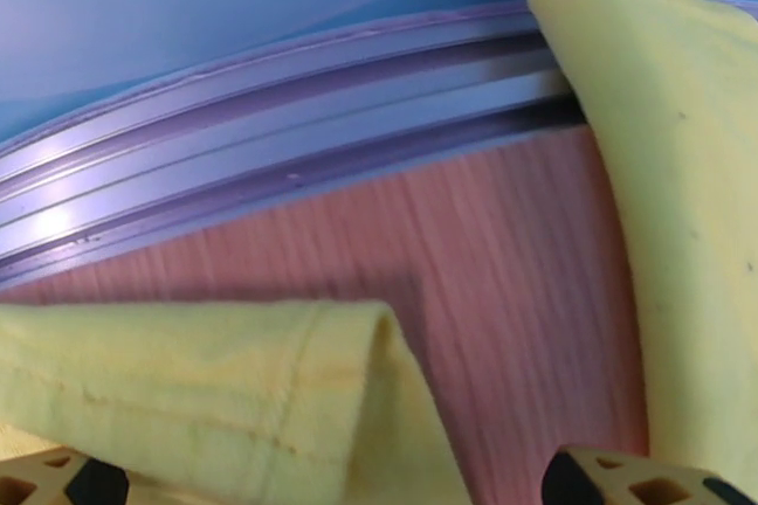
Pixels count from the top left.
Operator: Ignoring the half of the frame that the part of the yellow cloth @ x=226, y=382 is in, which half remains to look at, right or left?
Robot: Right
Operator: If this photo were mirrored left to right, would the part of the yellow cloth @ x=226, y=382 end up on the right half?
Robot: Yes
